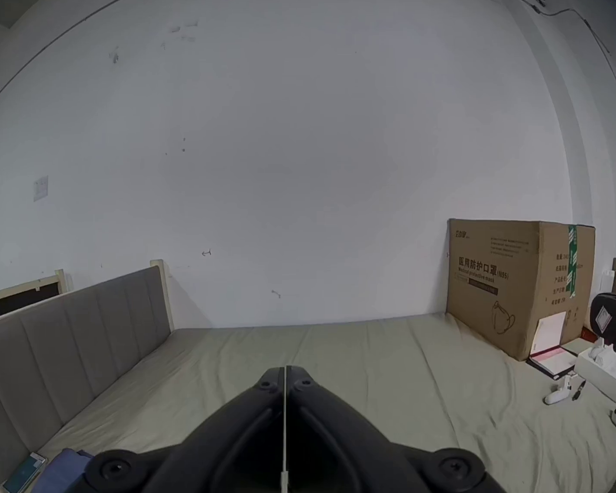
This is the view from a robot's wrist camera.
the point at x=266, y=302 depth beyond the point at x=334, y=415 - 109.2 centimeters.
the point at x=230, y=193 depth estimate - 111.5 centimeters.
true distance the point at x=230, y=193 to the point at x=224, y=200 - 4.4 centimeters.
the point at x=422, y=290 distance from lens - 118.6 centimeters.
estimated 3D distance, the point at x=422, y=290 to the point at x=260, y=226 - 88.0 centimeters.
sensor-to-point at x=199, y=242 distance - 112.6 centimeters.
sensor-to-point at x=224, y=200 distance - 111.6 centimeters.
